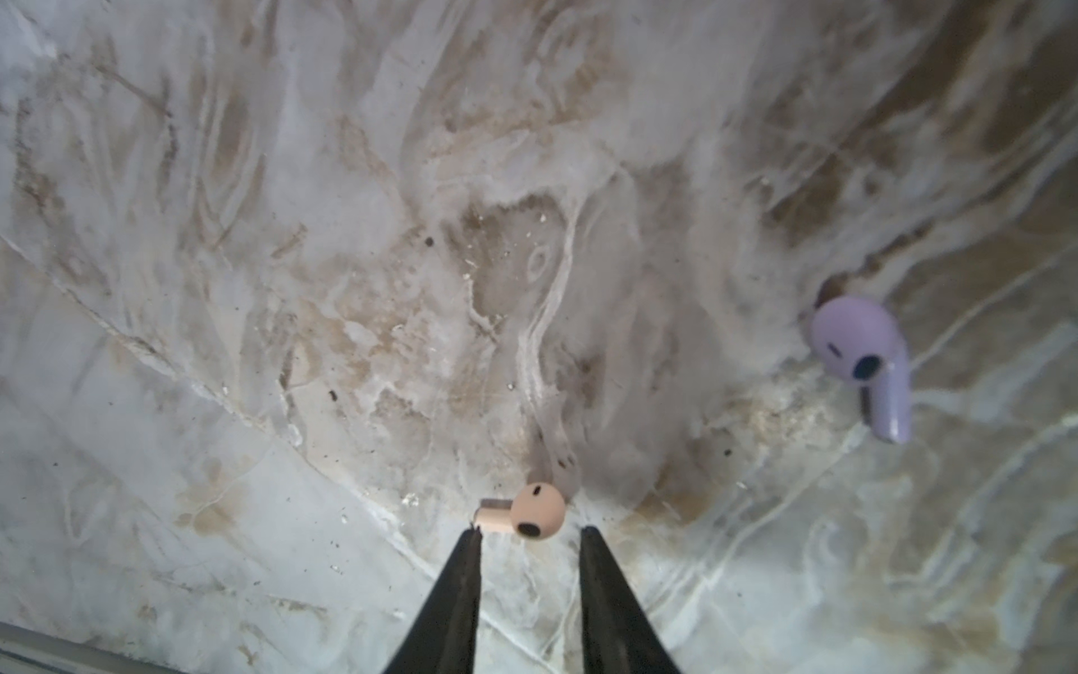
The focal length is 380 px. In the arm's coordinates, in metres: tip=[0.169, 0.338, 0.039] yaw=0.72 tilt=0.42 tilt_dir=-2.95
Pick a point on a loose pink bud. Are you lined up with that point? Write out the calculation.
Loose pink bud: at (537, 513)
Spot straight below the gripper: (538, 524)
Gap right in the image ≈ -0.001 m
Gap up in the image ≈ 0.002 m
Image right, in the arm's axes = (cos(yaw), sin(yaw)) = (cos(0.72), sin(0.72)) = (0.752, 0.659)
Image up, in the arm's axes = (-sin(yaw), cos(yaw)) = (-0.659, 0.752)
Move = gap right × image right + gap up × image up = -0.001 × (0.752, 0.659) + 0.002 × (-0.659, 0.752) = (-0.002, 0.001) m
New position = tip + move = (0.169, 0.338) + (-0.002, 0.001) = (0.167, 0.339) m
Length of the move = √((-0.002)² + 0.001²) = 0.002 m
Lined up (within 0.02 m)? 0.002 < 0.02, so yes
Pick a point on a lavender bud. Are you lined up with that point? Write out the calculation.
Lavender bud: at (863, 361)
Spot straight below the gripper: (538, 524)
Gap right in the image ≈ 0.063 m
Gap up in the image ≈ 0.050 m
Image right, in the arm's axes = (cos(yaw), sin(yaw)) = (cos(0.72), sin(0.72)) = (0.752, 0.659)
Image up, in the arm's axes = (-sin(yaw), cos(yaw)) = (-0.659, 0.752)
Move = gap right × image right + gap up × image up = 0.063 × (0.752, 0.659) + 0.050 × (-0.659, 0.752) = (0.014, 0.079) m
New position = tip + move = (0.169, 0.338) + (0.014, 0.079) = (0.183, 0.417) m
Length of the move = √(0.014² + 0.079²) = 0.080 m
Lined up (within 0.02 m)? 0.080 ≥ 0.02, so no
